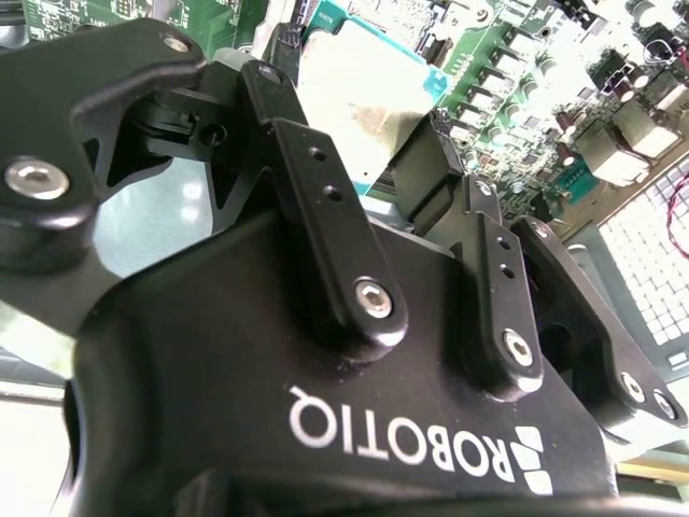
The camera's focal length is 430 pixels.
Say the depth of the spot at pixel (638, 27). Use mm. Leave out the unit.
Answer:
193
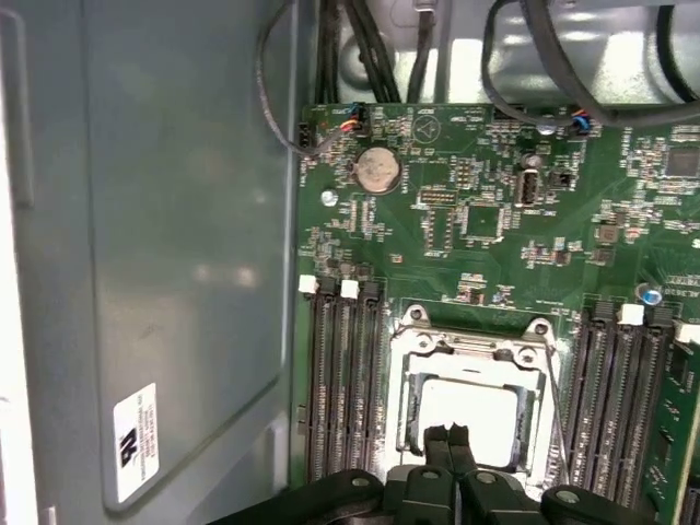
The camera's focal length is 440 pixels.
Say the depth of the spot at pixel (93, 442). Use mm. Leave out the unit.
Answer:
107
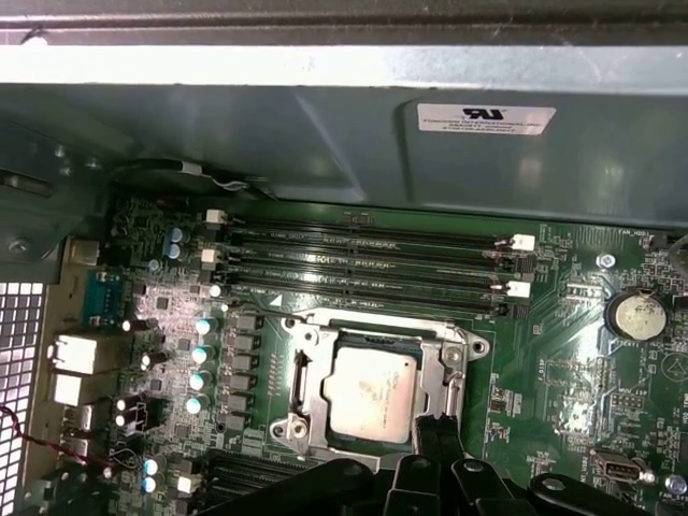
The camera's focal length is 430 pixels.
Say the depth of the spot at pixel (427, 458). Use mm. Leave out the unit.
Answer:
110
